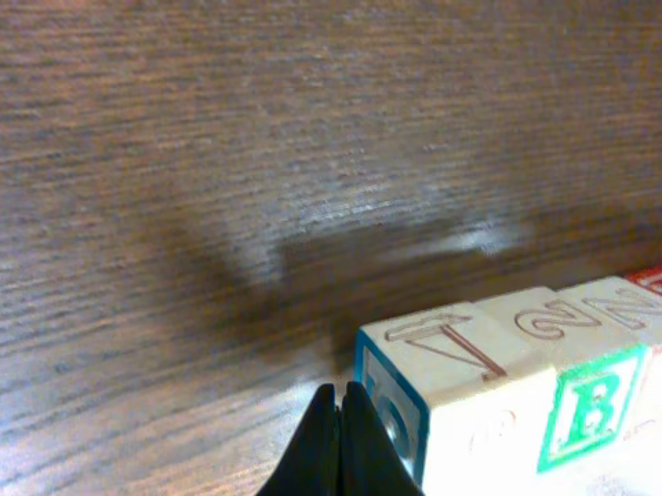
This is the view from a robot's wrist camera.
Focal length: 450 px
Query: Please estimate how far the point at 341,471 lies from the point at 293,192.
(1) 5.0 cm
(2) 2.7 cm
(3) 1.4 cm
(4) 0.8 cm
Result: 1
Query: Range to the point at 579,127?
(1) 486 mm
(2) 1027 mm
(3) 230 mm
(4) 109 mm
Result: 4
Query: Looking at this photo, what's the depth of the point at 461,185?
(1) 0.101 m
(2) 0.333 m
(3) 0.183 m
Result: 1
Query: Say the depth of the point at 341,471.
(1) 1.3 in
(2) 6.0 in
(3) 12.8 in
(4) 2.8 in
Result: 4
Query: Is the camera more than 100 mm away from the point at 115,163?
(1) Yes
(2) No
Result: 2
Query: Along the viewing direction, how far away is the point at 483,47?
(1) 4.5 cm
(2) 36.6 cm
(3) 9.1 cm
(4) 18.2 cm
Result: 3
